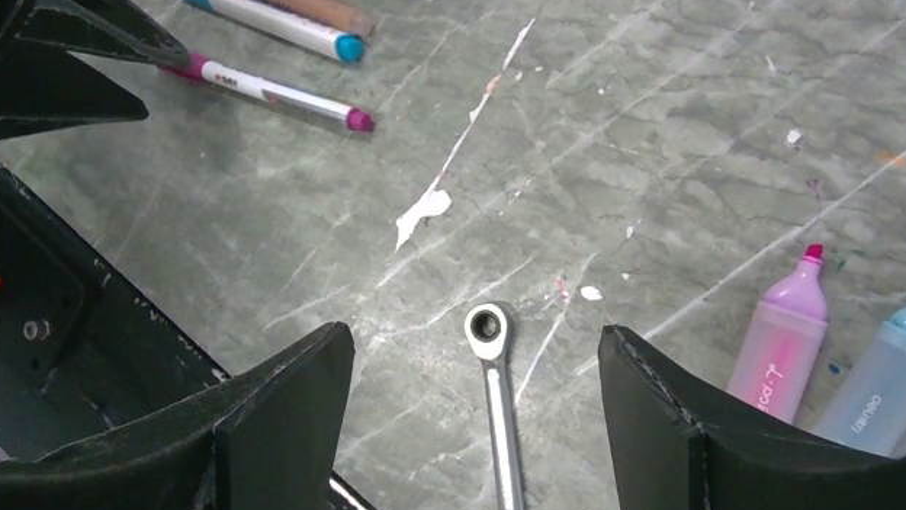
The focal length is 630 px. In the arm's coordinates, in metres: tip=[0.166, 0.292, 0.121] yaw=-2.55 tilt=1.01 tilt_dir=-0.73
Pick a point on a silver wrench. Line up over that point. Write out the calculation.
Silver wrench: at (508, 467)
Going straight down, the gripper lands at: (589, 330)
Error right in the image ≈ -0.033 m
Error up in the image ≈ -0.056 m
Image right, in the arm's axes = (cos(yaw), sin(yaw)) = (cos(-2.55), sin(-2.55)) = (-0.830, -0.558)
Image up, in the arm's axes = (-sin(yaw), cos(yaw)) = (0.558, -0.830)
Move = error right × image right + error up × image up = -0.033 × (-0.830, -0.558) + (-0.056) × (0.558, -0.830) = (-0.004, 0.065) m
Goal = tip + move = (0.166, 0.292) + (-0.004, 0.065) = (0.162, 0.357) m
Length of the move = √((-0.004)² + 0.065²) = 0.065 m
Already lined up (within 0.02 m)? 0.065 ≥ 0.02, so no
